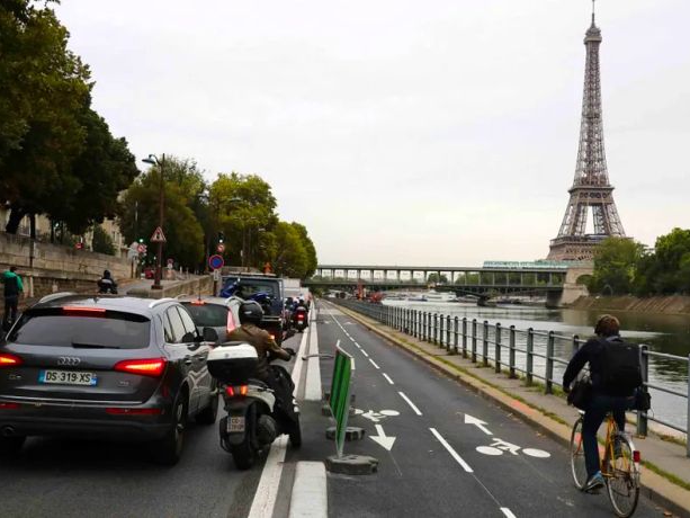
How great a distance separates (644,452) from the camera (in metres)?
9.20

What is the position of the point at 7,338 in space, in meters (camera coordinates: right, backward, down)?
(-3.21, -7.56, 0.76)

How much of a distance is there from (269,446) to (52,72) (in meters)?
27.0

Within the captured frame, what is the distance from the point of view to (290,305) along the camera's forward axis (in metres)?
38.0

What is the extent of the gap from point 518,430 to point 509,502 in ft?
14.0

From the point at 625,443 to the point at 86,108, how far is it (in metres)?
47.5

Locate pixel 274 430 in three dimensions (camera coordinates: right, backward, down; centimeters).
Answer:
(-69, -776, 167)

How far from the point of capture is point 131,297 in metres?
8.49

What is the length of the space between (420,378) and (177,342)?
10.4 meters

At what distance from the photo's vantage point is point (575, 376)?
720 centimetres

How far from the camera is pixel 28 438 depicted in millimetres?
8788

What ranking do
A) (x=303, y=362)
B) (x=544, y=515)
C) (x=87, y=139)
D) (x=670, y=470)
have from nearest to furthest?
(x=544, y=515) → (x=670, y=470) → (x=303, y=362) → (x=87, y=139)

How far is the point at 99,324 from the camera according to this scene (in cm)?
756

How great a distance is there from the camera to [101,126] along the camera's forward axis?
51.0 metres

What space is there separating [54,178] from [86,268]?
577 inches

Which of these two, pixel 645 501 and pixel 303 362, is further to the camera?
pixel 303 362

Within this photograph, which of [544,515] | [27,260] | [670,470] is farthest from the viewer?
[27,260]

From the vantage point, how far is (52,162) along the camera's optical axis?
36690 millimetres

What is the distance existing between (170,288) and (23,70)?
88.8 feet

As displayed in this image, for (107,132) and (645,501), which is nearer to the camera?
(645,501)

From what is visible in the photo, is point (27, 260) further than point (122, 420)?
Yes

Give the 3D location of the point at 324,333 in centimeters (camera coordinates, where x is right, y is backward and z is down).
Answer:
(-95, -3746, 351)

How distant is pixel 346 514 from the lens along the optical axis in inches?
245
